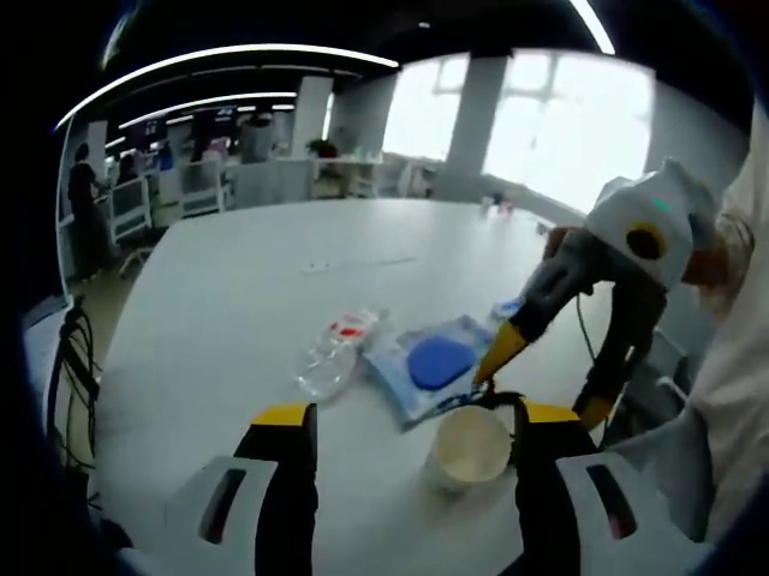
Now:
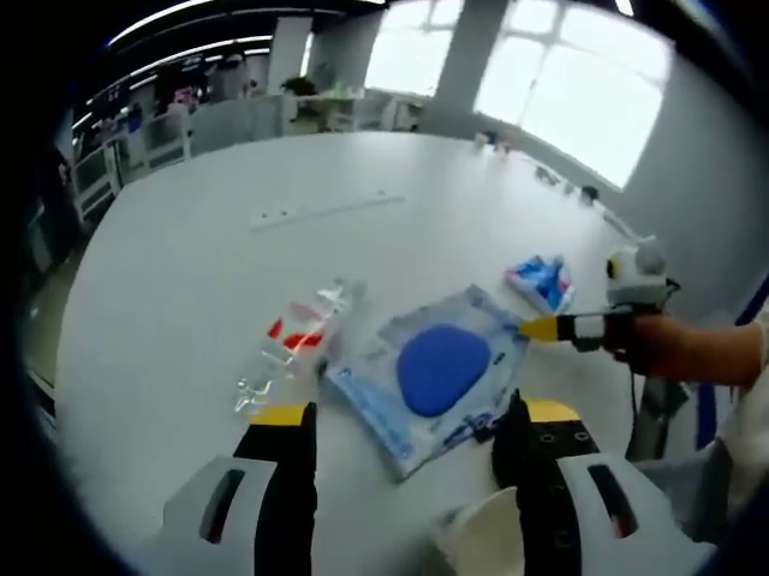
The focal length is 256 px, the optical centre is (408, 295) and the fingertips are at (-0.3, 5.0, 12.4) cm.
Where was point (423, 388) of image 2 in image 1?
[425, 373]
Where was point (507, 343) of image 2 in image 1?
[486, 351]
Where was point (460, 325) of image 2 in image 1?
[454, 339]
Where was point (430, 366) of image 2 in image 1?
[431, 361]
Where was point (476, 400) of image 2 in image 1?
[462, 383]
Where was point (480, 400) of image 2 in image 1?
[464, 383]
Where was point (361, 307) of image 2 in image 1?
[384, 327]
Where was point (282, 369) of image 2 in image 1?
[326, 359]
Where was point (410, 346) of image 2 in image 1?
[417, 349]
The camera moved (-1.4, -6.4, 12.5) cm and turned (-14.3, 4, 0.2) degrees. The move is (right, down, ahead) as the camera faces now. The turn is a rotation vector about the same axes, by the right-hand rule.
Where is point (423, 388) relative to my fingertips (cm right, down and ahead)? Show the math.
Same point in image 1: (425, 373)
Lens distortion: small
With the camera's turn undone = (425, 373) rotated by (14.3, -4, -0.2) degrees = (407, 307)
Disparity in y = 307 − 388 = -81 px
Pixels from centre = 307 − 295 = 12 px
Depth = (focal length × move down − pixels from centre × move ahead) / disparity = (256 × (-6.4) − 12 × 12.5) / (-81) = (-1638.4 − 150) / (-81) = -1788.4 / (-81) = 22.1 cm
Right of the camera ≈ 1.4 cm
Down from the camera ≈ 8.4 cm
From the fingertips = (right, down, depth) − fingertips = (1.4, 8.4, 22.1) − (-0.3, 5.0, 12.4) = (1.7, 3.4, 9.7) cm
Between the fingers? no
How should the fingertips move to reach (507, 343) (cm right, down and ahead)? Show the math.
Same point in image 1: (486, 351)
Lens distortion: small
With the camera's turn undone = (486, 351) rotated by (14.3, -4, -0.2) degrees = (465, 286)
Disparity in y = 286 − 343 = -57 px
Pixels from centre = 286 − 295 = -9 px
Depth = (focal length × move down − pixels from centre × move ahead) / disparity = (256 × (-6.4) − (-9) × 12.5) / (-57) = (-1638.4 − (-112.5)) / (-57) = -1525.9 / (-57) = 26.8 cm
Right of the camera ≈ 11.1 cm
Down from the camera ≈ 5.4 cm
From the fingertips = (right, down, depth) − fingertips = (11.1, 5.4, 26.8) − (-0.3, 5.0, 12.4) = (11.4, 0.4, 14.4) cm
Between the fingers? no
